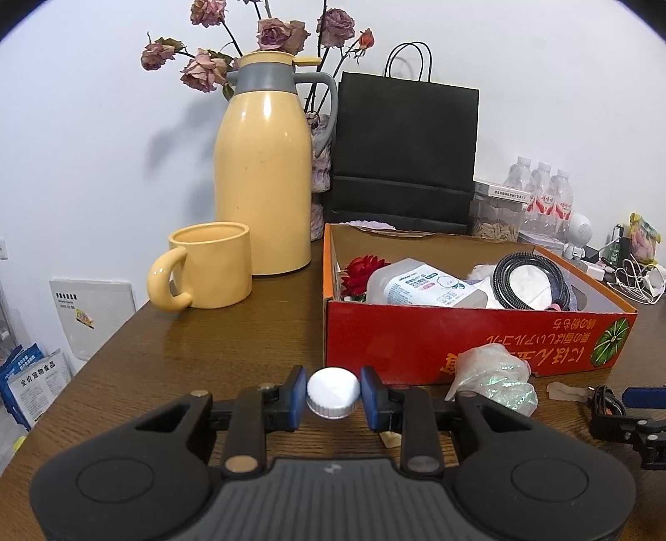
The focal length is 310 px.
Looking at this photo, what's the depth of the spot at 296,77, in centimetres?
~33.6cm.
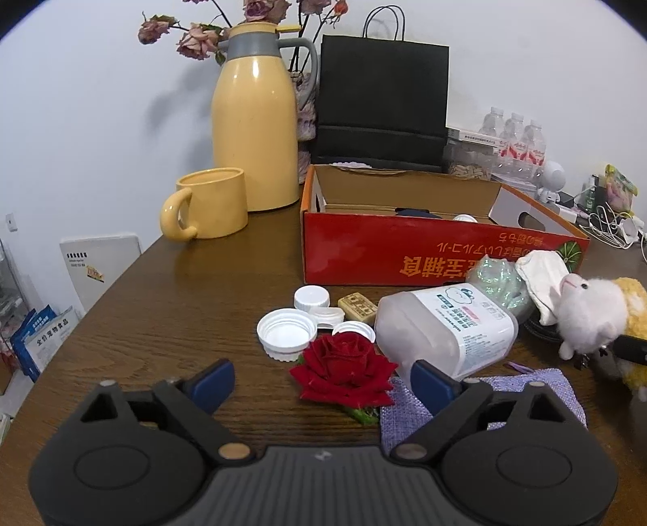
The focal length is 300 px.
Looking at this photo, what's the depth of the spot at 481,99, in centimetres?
~53.5cm.
